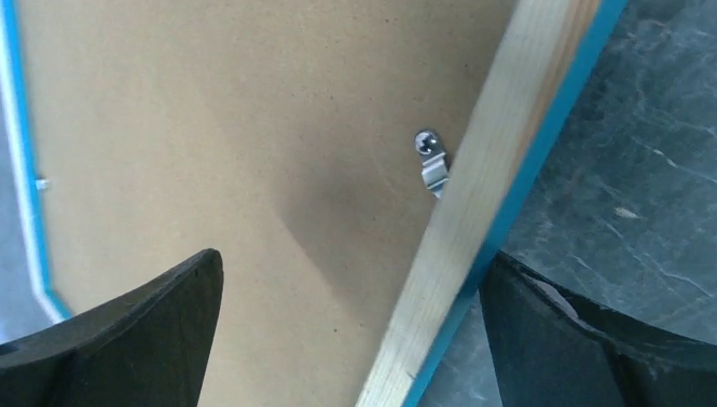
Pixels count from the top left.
more distant: point (332, 11) or point (502, 79):
Point (332, 11).
point (561, 243) depth from viewpoint:
6.2 inches.
point (630, 51) or point (411, 113) farther away:
Point (411, 113).
depth at point (64, 259):
16.2 inches.
viewer distance to point (131, 328):
3.4 inches.
